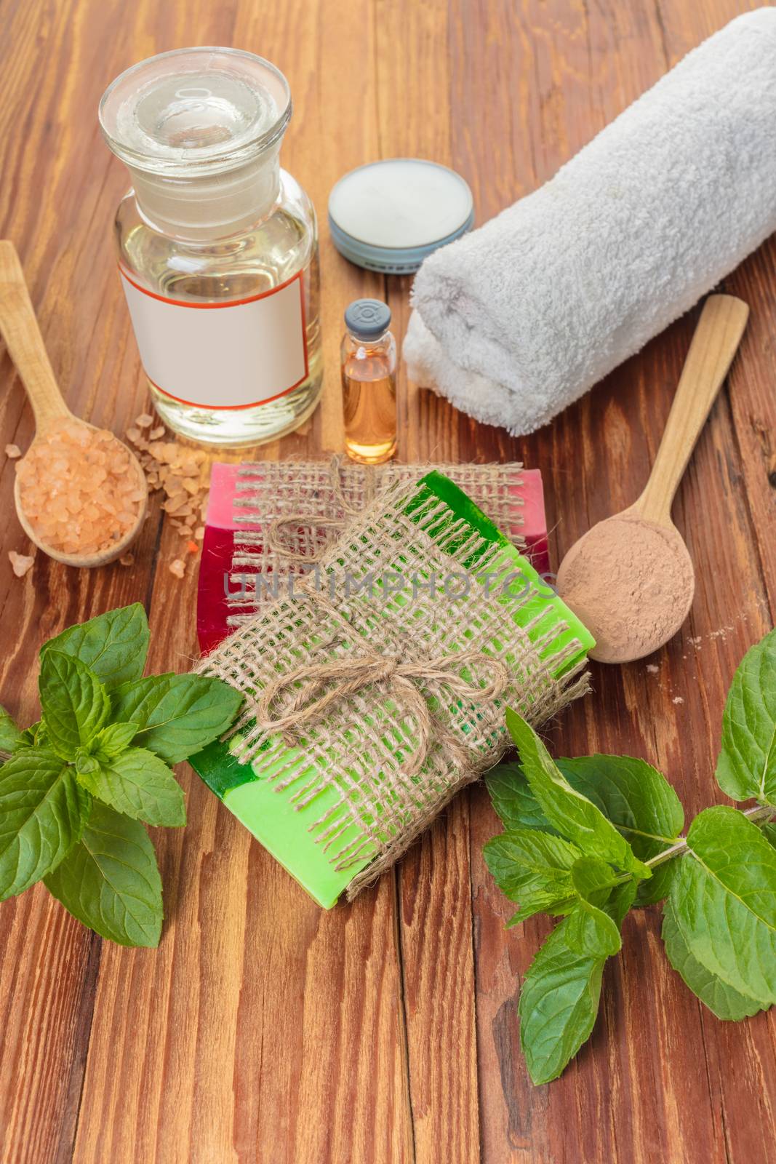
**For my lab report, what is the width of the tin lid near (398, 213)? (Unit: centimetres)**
Approx. 4.5 centimetres

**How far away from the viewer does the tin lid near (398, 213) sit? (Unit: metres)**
Approx. 0.485 metres

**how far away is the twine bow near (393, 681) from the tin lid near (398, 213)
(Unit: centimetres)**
Approx. 17.9 centimetres

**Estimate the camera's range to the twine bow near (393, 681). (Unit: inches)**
Approx. 14.6 inches

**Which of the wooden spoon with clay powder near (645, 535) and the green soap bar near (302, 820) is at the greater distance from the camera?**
The wooden spoon with clay powder

